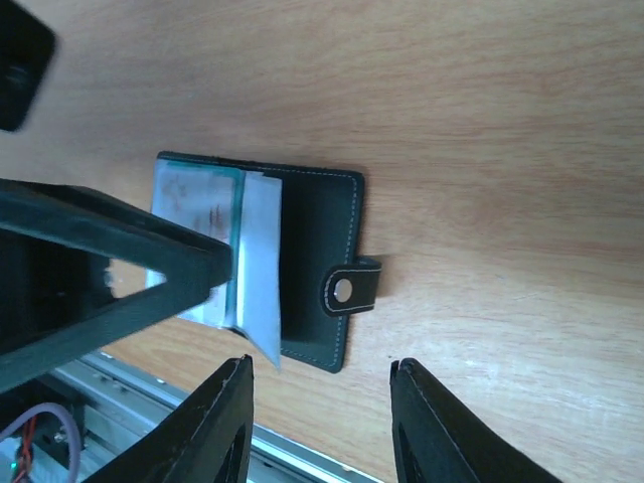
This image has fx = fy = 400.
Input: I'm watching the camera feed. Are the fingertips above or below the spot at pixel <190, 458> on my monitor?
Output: Above.
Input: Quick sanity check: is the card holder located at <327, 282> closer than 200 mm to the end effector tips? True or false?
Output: True.
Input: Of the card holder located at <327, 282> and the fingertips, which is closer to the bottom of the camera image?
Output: The fingertips.
